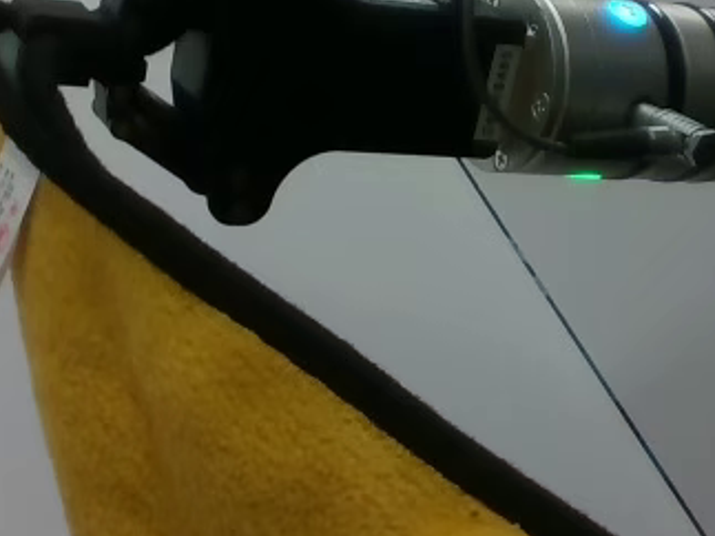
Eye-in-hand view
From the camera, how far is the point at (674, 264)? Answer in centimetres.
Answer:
84.3 centimetres
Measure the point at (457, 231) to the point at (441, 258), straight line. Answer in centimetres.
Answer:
3.2 centimetres
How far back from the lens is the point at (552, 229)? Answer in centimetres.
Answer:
87.8 centimetres
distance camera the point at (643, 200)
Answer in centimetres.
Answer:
84.8 centimetres
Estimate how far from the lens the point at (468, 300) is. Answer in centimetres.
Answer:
82.4 centimetres
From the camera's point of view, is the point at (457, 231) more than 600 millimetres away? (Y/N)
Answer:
Y
